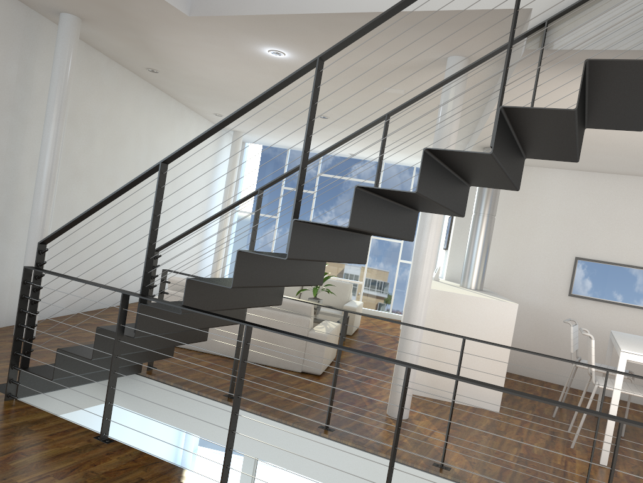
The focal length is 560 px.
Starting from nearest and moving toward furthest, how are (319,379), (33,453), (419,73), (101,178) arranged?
(33,453) < (419,73) < (319,379) < (101,178)

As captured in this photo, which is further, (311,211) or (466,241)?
(311,211)

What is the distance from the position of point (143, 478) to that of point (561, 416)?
3.46 meters

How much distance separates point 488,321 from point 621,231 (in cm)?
224

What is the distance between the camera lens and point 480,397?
4.30m

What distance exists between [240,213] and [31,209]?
202 inches

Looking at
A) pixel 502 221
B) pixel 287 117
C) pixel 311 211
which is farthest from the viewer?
pixel 311 211

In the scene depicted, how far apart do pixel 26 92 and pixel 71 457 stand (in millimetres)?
2971

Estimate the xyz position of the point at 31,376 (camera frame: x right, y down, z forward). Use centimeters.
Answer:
(-156, 65, 300)

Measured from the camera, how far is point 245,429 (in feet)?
11.2

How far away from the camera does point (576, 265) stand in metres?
5.77

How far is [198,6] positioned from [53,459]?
285cm

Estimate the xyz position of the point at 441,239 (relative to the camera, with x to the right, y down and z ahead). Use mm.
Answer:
(1829, -247, 8513)

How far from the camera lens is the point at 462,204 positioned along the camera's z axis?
2.79m

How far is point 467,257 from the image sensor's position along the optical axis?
5.34m

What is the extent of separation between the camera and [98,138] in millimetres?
5179

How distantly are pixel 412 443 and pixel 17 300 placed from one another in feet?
10.8

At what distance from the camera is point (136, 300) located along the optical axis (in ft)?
21.1

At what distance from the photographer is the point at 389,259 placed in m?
8.82

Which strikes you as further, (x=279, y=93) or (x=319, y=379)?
(x=279, y=93)

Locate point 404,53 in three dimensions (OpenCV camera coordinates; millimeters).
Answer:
(556, -1354, 3718)

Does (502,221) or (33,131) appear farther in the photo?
(502,221)

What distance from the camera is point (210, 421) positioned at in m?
3.52
